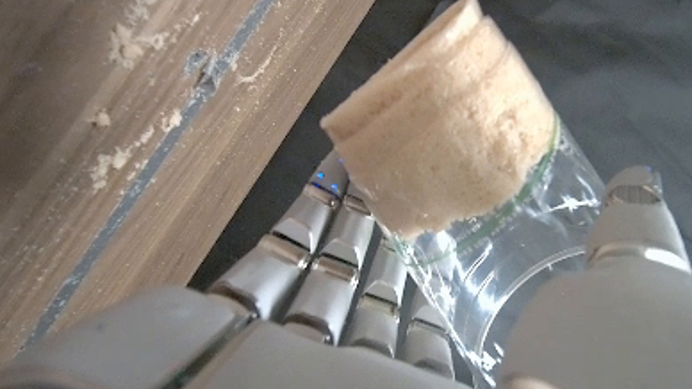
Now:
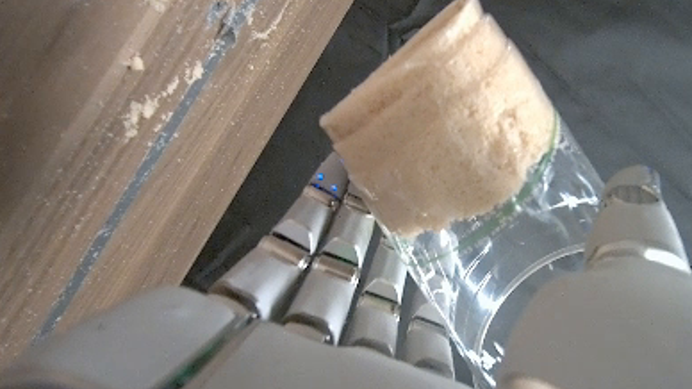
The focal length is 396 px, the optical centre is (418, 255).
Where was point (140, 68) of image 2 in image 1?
[107, 123]
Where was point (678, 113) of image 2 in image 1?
[675, 152]
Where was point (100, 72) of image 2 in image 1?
[60, 131]
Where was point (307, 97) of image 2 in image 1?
[300, 133]
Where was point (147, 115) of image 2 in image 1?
[117, 165]
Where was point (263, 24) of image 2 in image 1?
[249, 68]
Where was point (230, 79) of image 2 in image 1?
[214, 122]
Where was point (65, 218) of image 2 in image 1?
[23, 273]
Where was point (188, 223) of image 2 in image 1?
[171, 260]
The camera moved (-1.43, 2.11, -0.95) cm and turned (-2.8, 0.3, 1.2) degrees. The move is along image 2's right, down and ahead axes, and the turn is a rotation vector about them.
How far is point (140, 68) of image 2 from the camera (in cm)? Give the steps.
In image 1: (107, 123)
Lens distortion: small, but non-square pixels can throw off triangulation
Depth by eye ~ 19.8 cm
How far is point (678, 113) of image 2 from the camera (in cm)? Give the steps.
In image 1: (675, 152)
Lens distortion: small, but non-square pixels can throw off triangulation
Depth by eye ~ 67.1 cm
